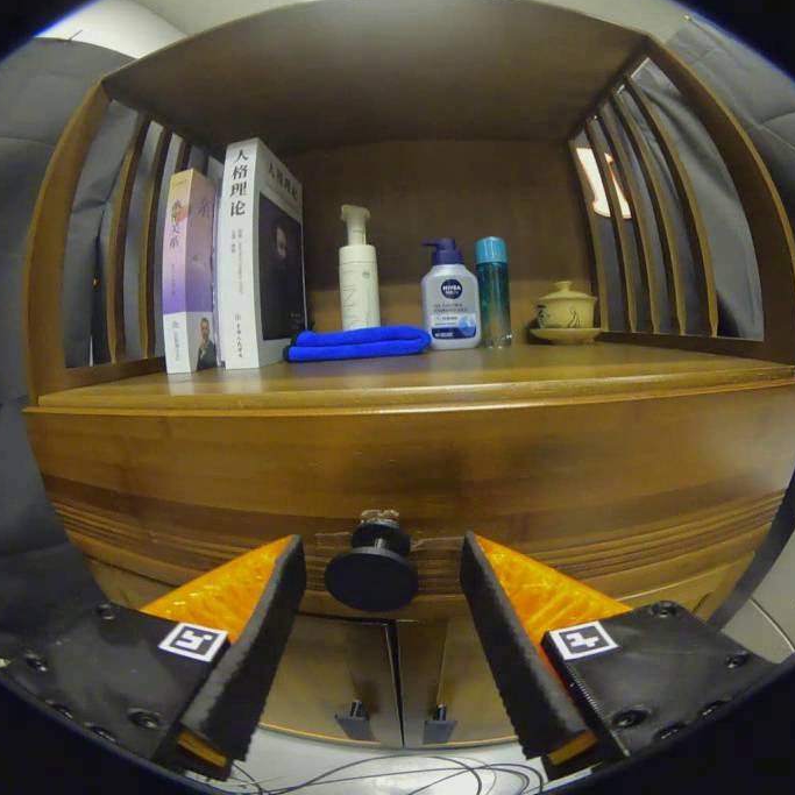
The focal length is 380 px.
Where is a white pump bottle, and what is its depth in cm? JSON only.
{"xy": [357, 255], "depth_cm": 39.0}
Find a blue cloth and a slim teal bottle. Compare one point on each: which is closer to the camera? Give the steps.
Blue cloth: at (373, 342), depth ≈ 34.8 cm
Slim teal bottle: at (491, 272), depth ≈ 38.7 cm
Depths: 34.8 < 38.7
Answer: blue cloth
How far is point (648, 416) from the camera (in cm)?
15.1
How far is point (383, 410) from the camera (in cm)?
16.4
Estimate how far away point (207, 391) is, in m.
0.192
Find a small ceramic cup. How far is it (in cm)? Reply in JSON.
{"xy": [563, 310], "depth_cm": 38.5}
